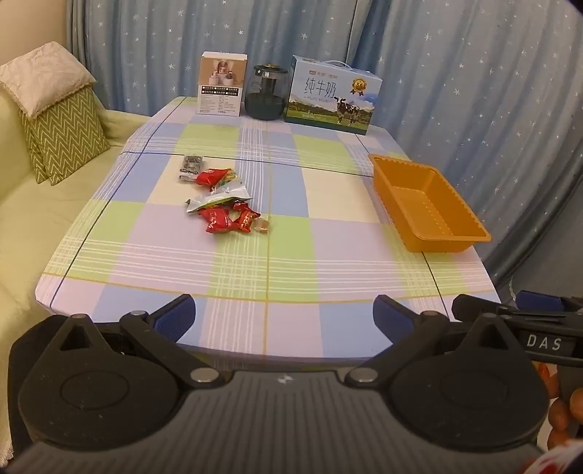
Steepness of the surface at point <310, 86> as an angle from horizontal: 87 degrees
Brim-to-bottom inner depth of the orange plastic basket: 66 mm
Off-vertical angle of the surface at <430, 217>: 88 degrees
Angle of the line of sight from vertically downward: 46 degrees
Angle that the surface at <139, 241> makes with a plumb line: 90 degrees
